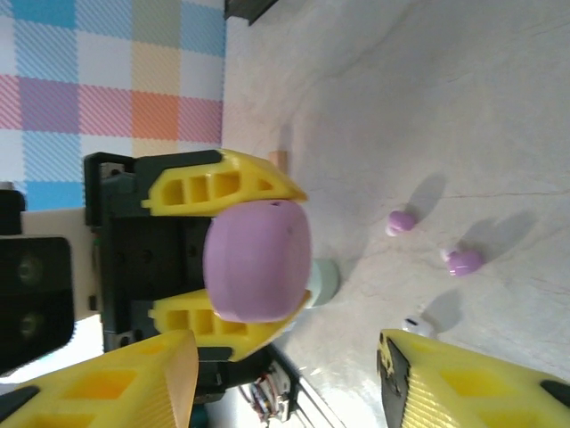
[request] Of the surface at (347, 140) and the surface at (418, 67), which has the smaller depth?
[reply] the surface at (418, 67)
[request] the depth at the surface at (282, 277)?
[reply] 116mm
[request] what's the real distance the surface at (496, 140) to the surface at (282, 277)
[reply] 178mm
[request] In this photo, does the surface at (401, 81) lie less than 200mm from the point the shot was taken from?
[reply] no
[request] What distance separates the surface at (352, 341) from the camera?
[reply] 346mm
